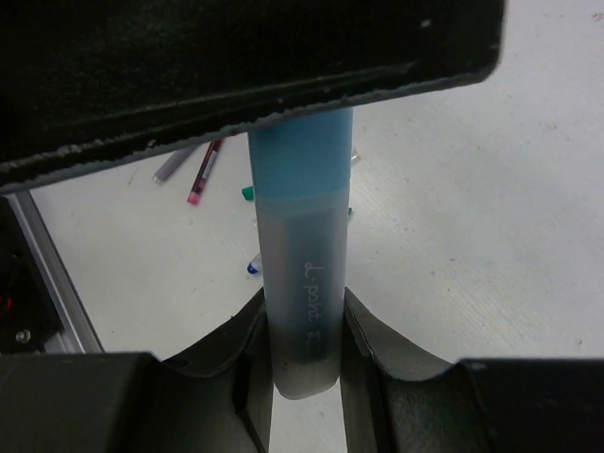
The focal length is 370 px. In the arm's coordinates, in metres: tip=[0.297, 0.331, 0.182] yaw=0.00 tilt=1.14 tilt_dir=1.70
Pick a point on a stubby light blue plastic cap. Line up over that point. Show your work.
Stubby light blue plastic cap: at (298, 156)
Where the gripper would land: (306, 277)
Offset right in the image: about 0.020 m (measured in the arm's xy plane; from this camera angle, the point appears left of the landing spot)
Offset up in the image: about 0.016 m
Image right, in the arm's axes = (cos(yaw), sin(yaw)) = (cos(0.00), sin(0.00)) = (1.000, 0.000)
Image up, in the arm's axes = (-sin(yaw), cos(yaw)) = (0.000, 1.000)
Move = offset right * image right + offset up * image up = 0.020 * (1.000, 0.000) + 0.016 * (0.000, 1.000) = (0.020, 0.016) m
Target = tip + move = (0.297, 0.331) + (0.020, 0.016) = (0.317, 0.347) m
Distance to move = sqrt(0.020^2 + 0.016^2) = 0.026 m
Lined up before moving (within 0.02 m)? 0.026 >= 0.02, so no
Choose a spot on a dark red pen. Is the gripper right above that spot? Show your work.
Dark red pen: at (209, 162)
Where the gripper would land: (306, 277)
Offset right in the image: about -0.149 m
Offset up in the image: about 0.140 m
Image right, in the arm's axes = (cos(yaw), sin(yaw)) = (cos(0.00), sin(0.00)) = (1.000, 0.000)
Image up, in the arm's axes = (-sin(yaw), cos(yaw)) = (0.000, 1.000)
Move = offset right * image right + offset up * image up = -0.149 * (1.000, 0.000) + 0.140 * (0.000, 1.000) = (-0.149, 0.140) m
Target = tip + move = (0.297, 0.331) + (-0.149, 0.140) = (0.148, 0.471) m
Distance to move = sqrt((-0.149)^2 + 0.140^2) = 0.204 m
Lined up (within 0.02 m)? 0.204 >= 0.02, so no
